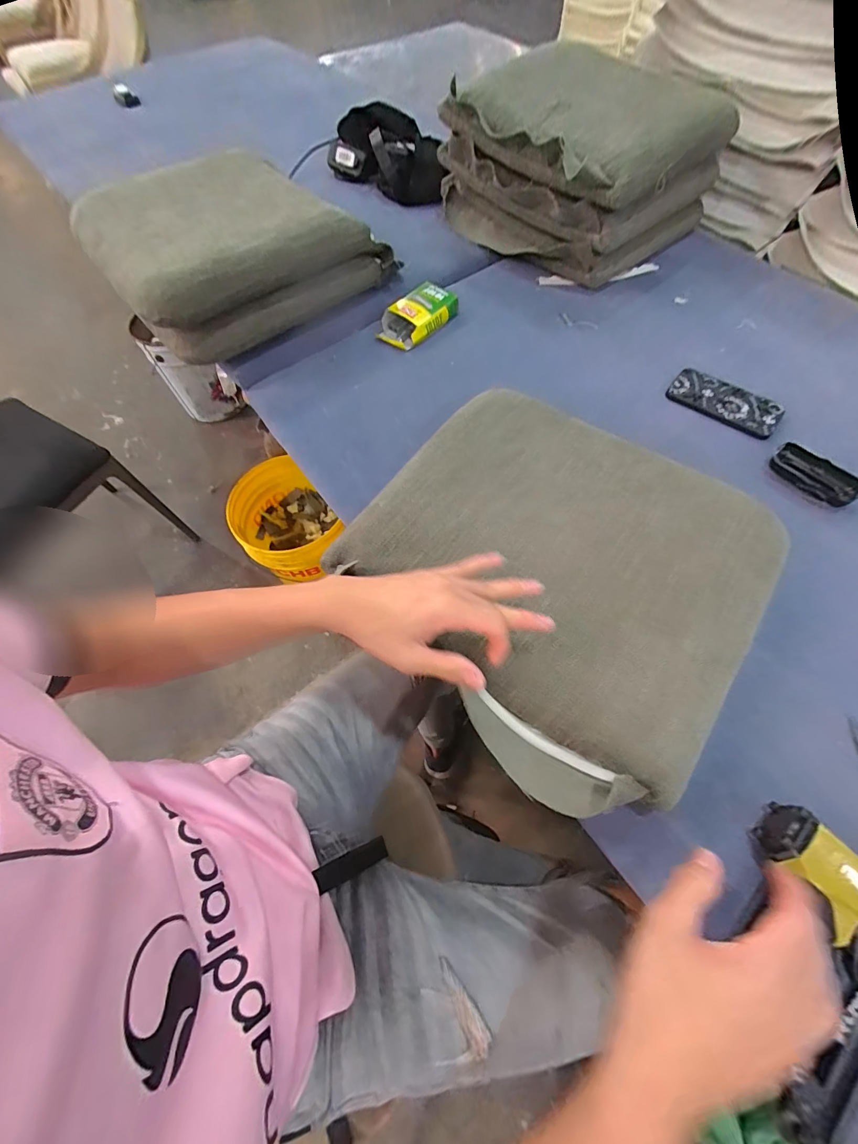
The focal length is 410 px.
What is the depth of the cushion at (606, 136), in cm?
70.0
